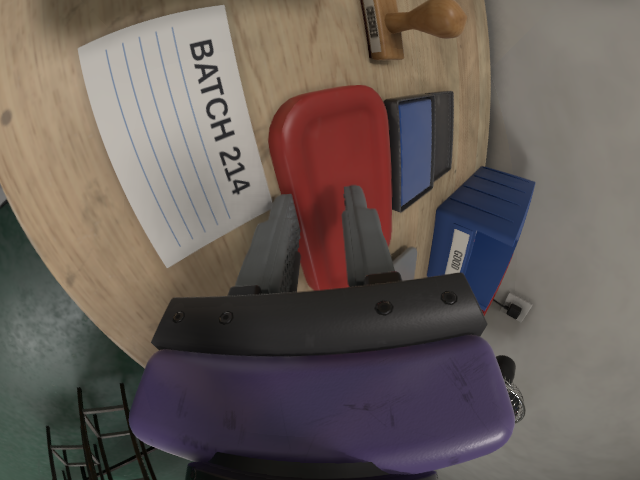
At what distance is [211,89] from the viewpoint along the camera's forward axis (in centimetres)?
10.2

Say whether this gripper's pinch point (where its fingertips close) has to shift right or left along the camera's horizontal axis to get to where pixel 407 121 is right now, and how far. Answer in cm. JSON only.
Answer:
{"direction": "right", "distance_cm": 7.6}

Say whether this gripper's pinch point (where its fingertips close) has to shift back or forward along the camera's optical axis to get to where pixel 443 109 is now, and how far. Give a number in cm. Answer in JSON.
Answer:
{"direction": "forward", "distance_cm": 9.7}

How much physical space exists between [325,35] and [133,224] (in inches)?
6.43

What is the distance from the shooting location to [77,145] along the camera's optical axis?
0.230 feet

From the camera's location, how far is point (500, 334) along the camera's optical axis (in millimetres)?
636

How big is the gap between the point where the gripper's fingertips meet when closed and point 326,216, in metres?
0.024

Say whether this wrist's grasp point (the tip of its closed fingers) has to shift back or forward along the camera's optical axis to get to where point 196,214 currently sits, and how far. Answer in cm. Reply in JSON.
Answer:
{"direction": "back", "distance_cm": 2.8}

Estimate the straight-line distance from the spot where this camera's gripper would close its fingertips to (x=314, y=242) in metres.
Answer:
0.029

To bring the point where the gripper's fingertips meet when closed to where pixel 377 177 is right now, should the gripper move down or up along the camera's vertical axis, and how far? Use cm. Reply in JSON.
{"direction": "up", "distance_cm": 3.3}

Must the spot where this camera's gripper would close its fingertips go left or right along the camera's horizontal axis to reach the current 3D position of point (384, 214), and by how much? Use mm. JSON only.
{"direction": "right", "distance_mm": 57}

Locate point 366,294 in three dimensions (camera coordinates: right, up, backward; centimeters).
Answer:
(1.2, -1.4, -6.5)

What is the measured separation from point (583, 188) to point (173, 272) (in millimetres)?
649

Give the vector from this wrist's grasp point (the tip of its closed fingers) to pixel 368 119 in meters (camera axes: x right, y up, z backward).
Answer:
(0.035, 0.069, -0.013)

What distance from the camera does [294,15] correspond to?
10.9 cm

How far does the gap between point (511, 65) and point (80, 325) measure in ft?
5.542

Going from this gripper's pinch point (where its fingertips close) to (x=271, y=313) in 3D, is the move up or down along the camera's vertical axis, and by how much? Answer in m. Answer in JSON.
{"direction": "down", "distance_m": 0.038}

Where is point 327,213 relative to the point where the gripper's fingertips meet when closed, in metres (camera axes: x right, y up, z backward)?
(0.005, 0.000, -0.024)

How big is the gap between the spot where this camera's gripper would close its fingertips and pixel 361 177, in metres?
0.053

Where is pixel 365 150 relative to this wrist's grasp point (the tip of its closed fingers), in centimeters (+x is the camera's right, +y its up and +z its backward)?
(3.3, 4.8, -2.4)
